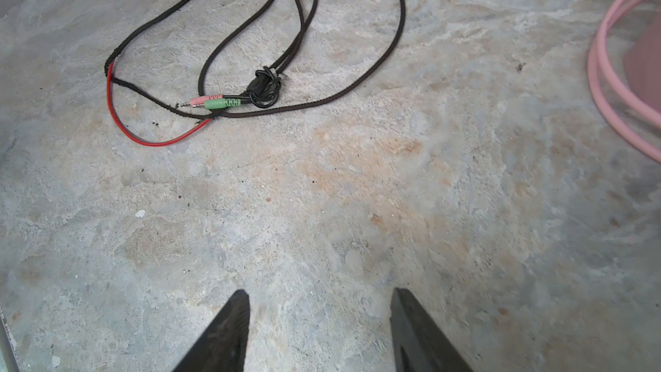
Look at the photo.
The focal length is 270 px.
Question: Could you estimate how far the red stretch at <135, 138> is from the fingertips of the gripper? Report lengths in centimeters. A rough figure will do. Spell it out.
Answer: Twenty-six centimetres

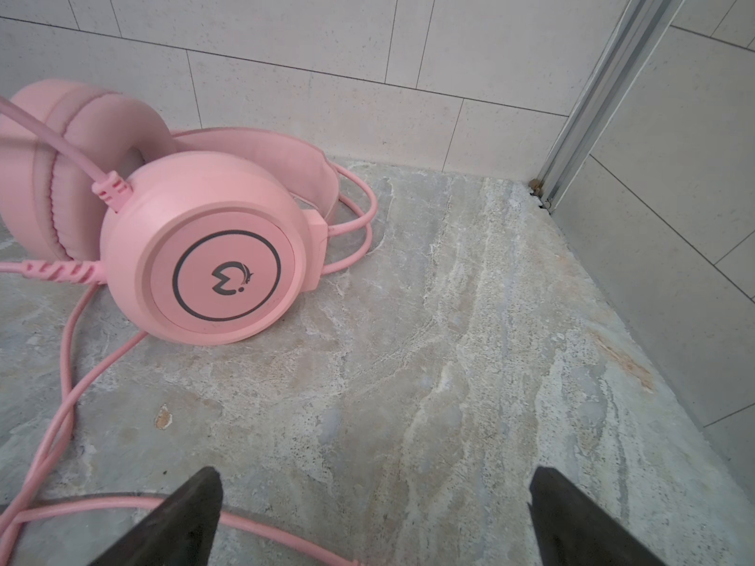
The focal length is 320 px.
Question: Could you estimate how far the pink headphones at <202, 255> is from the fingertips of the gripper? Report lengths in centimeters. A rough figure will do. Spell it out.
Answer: Twelve centimetres

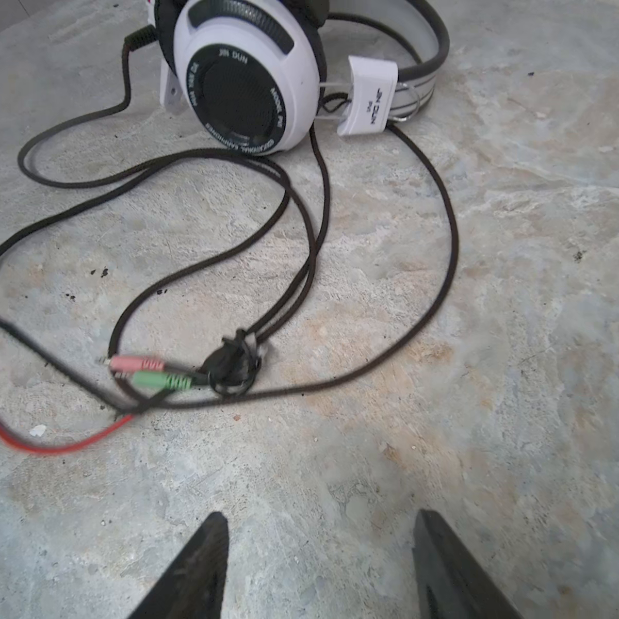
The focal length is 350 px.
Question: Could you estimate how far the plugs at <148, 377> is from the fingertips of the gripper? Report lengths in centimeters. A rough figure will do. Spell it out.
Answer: Fifteen centimetres

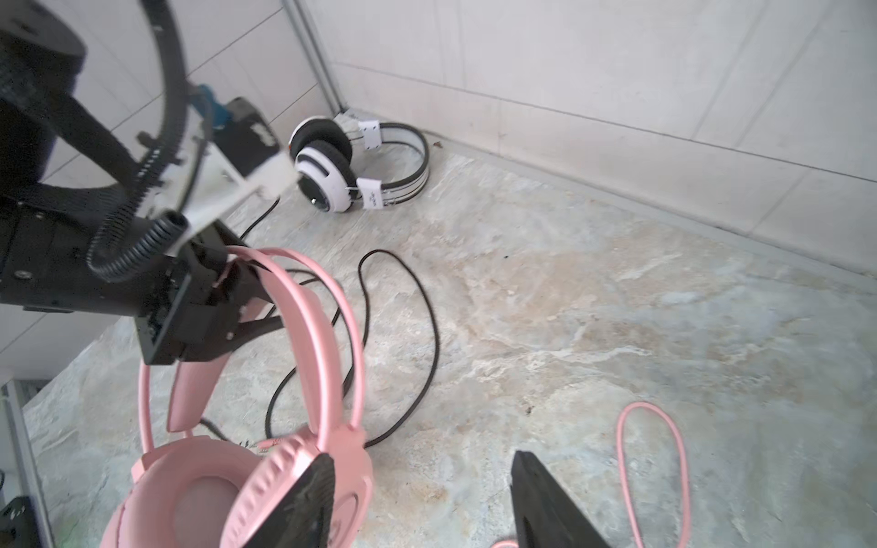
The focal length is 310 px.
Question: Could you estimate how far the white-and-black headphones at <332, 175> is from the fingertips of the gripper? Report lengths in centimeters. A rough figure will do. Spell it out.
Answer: Forty-two centimetres

